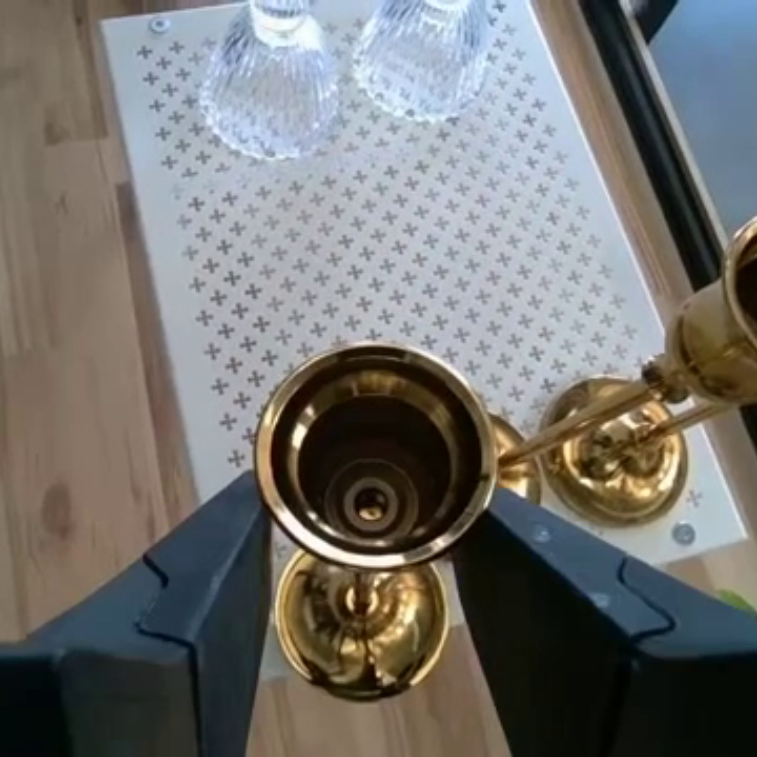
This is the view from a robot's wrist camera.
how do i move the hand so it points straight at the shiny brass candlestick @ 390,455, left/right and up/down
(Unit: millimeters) 4 mm right / 3 mm up.
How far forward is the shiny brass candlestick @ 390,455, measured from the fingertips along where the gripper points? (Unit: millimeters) 7 mm.
